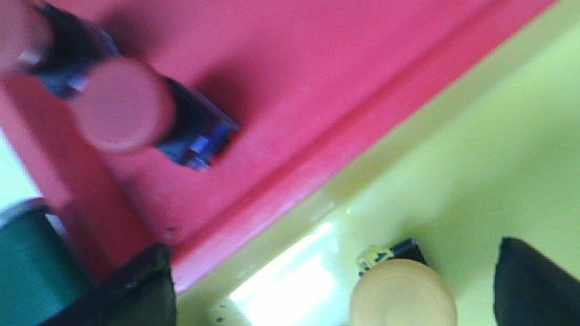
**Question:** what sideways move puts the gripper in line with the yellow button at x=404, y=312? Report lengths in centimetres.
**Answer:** Probably 2.2 centimetres right.

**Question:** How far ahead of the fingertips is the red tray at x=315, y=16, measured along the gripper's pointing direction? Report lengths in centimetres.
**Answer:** 18.3 centimetres or so.

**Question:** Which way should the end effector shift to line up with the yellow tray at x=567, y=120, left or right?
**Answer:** Right.

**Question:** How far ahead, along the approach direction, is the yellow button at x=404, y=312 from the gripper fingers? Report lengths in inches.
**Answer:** Around 2.0 inches forward.

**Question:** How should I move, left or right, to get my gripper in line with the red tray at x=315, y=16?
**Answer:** Left!

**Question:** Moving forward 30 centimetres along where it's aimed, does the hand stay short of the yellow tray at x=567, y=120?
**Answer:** No.

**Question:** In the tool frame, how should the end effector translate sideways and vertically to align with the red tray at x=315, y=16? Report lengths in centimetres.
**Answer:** The gripper should go 1.3 centimetres left and 3.6 centimetres up.

